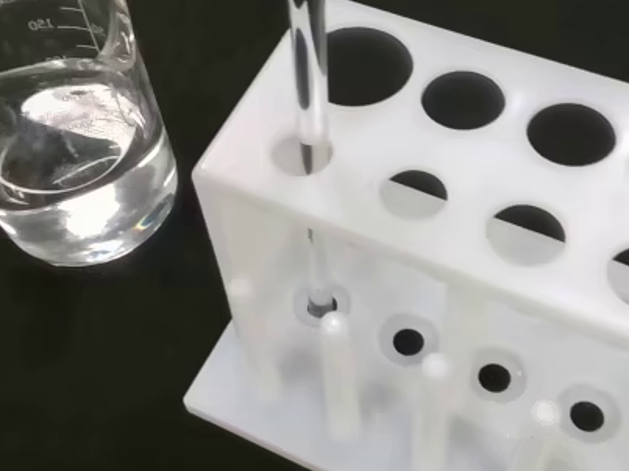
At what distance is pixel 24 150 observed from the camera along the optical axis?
279 millimetres

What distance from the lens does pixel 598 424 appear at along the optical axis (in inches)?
11.14

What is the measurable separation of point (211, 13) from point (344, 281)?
14.2cm

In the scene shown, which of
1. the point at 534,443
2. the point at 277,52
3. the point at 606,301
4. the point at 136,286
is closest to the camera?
the point at 606,301

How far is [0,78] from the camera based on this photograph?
9.64 inches

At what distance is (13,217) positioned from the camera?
1.008 ft

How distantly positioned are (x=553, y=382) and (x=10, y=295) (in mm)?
180

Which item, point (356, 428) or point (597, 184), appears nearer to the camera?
point (597, 184)

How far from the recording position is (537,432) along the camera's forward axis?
22.6cm

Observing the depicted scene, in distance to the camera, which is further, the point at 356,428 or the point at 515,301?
the point at 356,428

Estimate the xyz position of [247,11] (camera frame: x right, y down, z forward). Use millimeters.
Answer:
(-27, -92, 389)

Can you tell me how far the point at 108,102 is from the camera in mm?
277

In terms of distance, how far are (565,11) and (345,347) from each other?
0.202 m

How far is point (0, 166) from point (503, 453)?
0.559ft

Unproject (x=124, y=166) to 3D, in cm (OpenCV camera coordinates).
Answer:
(-6.0, -2.2, 30.1)

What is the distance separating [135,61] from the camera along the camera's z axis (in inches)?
10.24

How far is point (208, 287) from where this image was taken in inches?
12.67

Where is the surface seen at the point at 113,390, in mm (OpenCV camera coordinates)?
(-64, 49, 304)

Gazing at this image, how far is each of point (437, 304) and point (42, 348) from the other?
0.129 meters

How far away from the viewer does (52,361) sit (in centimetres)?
31.1

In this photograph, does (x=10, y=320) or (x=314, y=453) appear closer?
(x=314, y=453)

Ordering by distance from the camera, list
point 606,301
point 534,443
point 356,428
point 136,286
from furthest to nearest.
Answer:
point 136,286 > point 356,428 > point 534,443 > point 606,301

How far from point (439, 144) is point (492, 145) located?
0.51 inches
